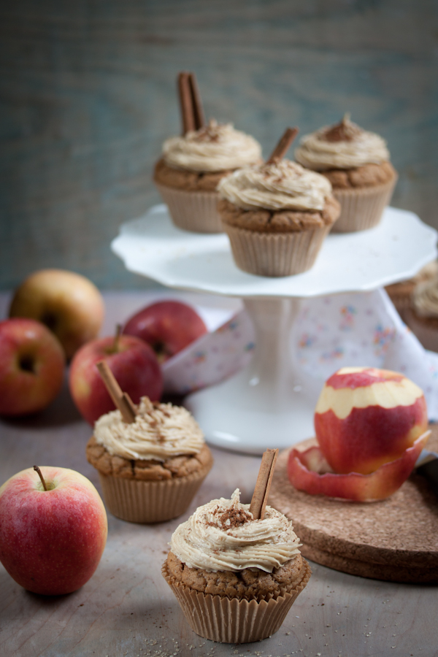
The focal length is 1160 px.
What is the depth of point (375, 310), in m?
0.832
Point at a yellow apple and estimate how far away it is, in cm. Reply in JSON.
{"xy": [61, 306], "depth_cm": 91.8}
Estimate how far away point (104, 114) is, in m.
1.109
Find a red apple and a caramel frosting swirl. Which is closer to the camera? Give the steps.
Red apple: pixel (367, 418), depth ≈ 67.0 cm
Caramel frosting swirl: pixel (234, 538), depth ≈ 57.1 cm
Comparison: 57.1 < 67.0
Closer to the camera: caramel frosting swirl
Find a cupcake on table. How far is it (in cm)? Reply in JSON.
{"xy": [236, 565], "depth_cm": 57.0}
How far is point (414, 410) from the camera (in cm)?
67.6
